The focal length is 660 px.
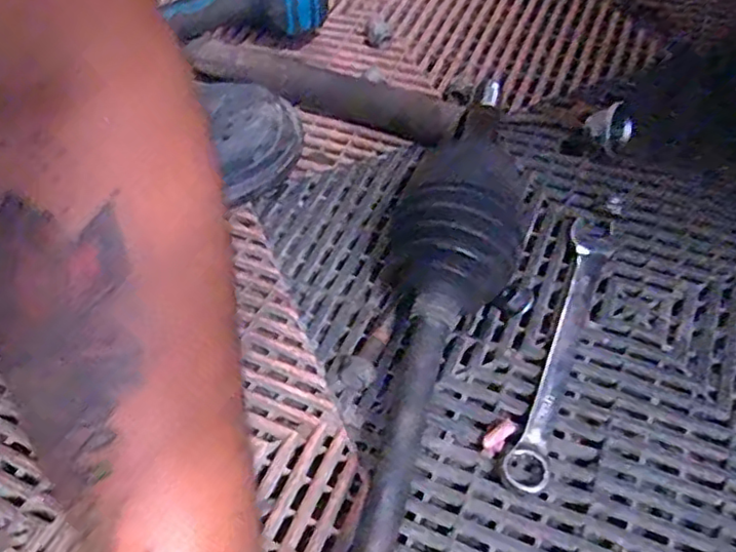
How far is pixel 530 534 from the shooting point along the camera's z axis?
357 millimetres

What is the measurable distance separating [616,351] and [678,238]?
0.102 metres

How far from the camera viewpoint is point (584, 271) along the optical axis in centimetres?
45.4

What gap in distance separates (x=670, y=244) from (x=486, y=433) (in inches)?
7.51

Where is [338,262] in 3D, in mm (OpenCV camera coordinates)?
(-22, -10, 476)

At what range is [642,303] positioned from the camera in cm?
44.2

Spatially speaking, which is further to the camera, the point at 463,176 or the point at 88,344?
the point at 463,176

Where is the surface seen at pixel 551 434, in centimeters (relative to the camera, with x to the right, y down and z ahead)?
(10.5, 9.1, 38.9)

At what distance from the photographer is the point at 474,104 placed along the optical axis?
51.1 centimetres

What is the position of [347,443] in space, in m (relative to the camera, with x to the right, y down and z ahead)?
(-0.012, 0.099, 0.392)

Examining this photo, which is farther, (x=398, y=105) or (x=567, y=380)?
(x=398, y=105)

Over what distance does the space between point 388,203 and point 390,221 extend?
2.1 cm

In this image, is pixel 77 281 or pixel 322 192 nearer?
pixel 77 281

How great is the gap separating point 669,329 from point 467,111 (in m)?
0.210

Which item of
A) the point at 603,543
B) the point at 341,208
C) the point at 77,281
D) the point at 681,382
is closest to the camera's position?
the point at 77,281

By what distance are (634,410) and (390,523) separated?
168 millimetres

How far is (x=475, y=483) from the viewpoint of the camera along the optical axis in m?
0.374

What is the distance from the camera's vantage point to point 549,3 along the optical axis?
612 millimetres

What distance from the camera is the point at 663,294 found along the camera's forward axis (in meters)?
0.446

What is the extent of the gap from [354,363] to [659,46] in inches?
16.00

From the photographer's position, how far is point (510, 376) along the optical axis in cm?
41.1

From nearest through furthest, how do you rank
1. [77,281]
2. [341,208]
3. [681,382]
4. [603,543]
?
[77,281], [603,543], [681,382], [341,208]

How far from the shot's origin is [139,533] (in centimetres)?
18.7
